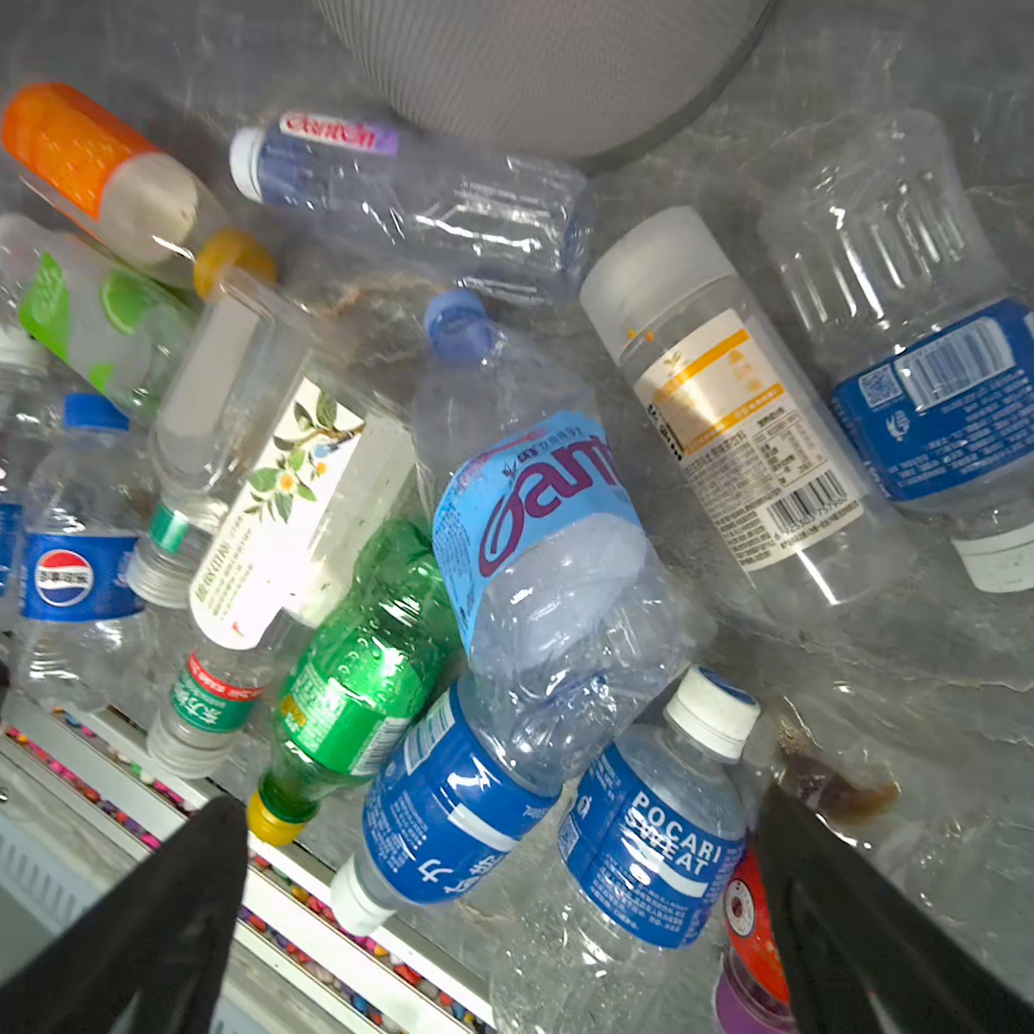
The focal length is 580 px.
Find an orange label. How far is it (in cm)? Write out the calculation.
Location: (64, 134)
Edge pixels: (43, 179), (98, 105)
Apparent span = sqrt((98 - 43)^2 + (179 - 105)^2) = 92 px
Physical span: about 4.6 cm
Distance from the camera = focal length * physical span / apparent span = 580 * 4.6 / 92 = 29.0 cm
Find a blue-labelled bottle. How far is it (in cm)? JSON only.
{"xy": [954, 407], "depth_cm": 19.3}
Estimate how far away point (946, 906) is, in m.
0.242
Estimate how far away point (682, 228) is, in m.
0.222
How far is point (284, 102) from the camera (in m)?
0.334
